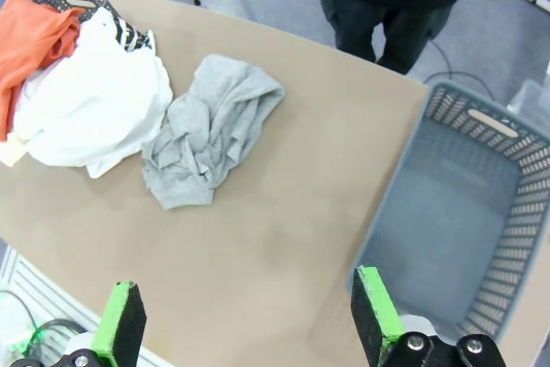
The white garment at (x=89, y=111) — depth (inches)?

Somewhere near 20.4 in.

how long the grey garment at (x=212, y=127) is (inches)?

About 10.4 in.

